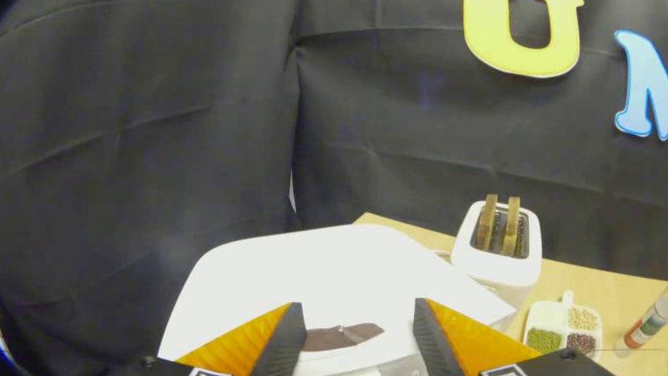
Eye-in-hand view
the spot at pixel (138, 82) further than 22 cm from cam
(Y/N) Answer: Y
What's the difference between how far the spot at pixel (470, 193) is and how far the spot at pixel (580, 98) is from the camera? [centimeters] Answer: 22 cm
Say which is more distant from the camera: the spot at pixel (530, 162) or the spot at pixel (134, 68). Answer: the spot at pixel (530, 162)
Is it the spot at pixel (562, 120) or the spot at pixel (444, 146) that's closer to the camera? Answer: the spot at pixel (562, 120)
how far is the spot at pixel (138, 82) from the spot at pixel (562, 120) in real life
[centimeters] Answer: 88 cm
